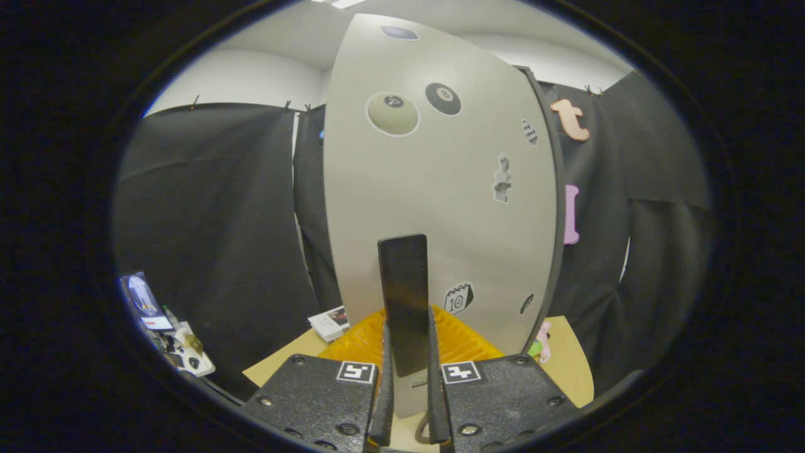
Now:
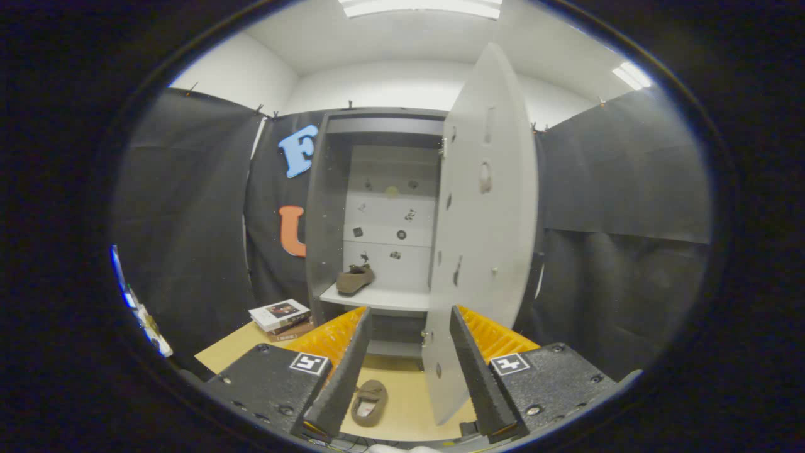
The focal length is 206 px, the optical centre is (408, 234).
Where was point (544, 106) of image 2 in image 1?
[588, 69]
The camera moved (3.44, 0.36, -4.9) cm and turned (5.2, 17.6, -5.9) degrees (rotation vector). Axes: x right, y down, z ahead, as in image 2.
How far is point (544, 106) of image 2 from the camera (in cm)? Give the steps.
Same point in image 1: (588, 69)
Lens distortion: too large to triangulate
Depth by eye ~ 25.8 cm
